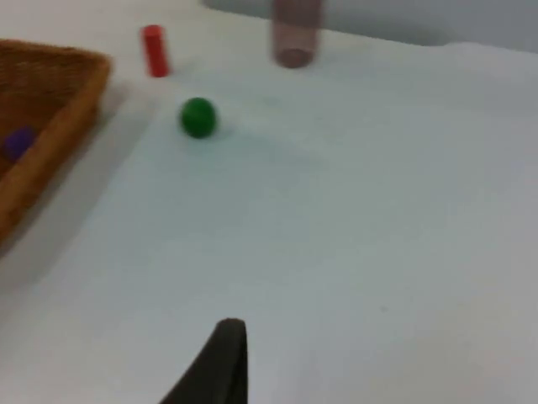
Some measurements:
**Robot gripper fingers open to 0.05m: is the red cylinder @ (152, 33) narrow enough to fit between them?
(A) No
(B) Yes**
(B) Yes

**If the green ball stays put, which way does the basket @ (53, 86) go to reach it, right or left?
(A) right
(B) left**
(A) right

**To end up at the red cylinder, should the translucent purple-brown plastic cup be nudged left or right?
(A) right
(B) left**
(B) left

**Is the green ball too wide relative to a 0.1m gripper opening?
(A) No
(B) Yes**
(A) No

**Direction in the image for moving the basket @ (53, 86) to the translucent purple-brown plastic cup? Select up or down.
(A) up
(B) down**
(A) up

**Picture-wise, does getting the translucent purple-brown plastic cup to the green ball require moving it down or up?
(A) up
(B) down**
(B) down

